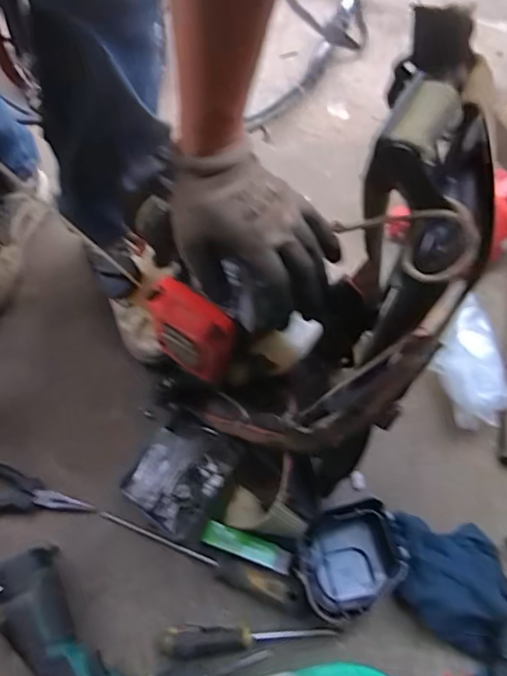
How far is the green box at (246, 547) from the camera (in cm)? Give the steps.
Edges: (204, 529), (290, 564)
Actual size ≈ 10.7 cm
Apparent size = √((290 - 204)² + (564 - 529)²) = 93 px
Focal length ≈ 490 px
Depth = focal length · actual size / apparent size = 490 · 10.7 / 93 = 56.4 cm
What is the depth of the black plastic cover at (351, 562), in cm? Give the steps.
Edges: (323, 510), (369, 610)
Actual size ≈ 12.5 cm
Apparent size = √((369 - 323)² + (610 - 510)²) = 110 px
Depth = focal length · actual size / apparent size = 490 · 12.5 / 110 = 55.7 cm
